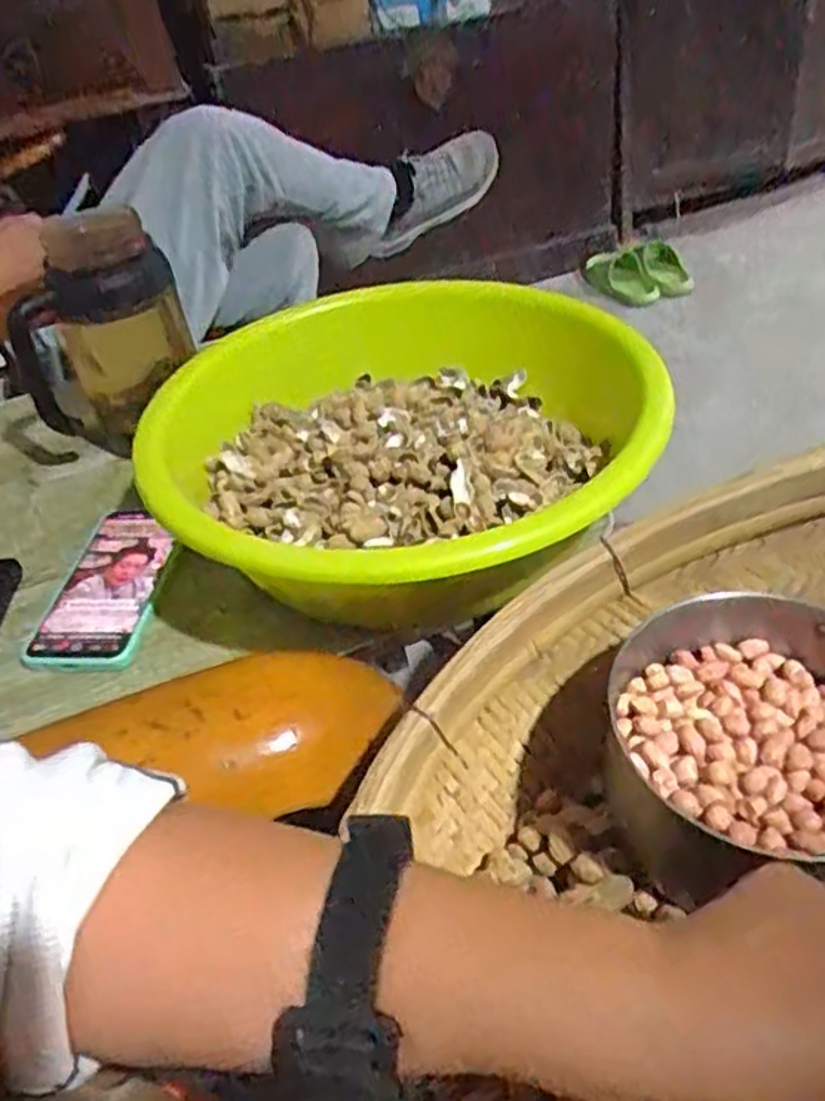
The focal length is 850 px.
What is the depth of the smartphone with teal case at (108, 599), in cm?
60.8
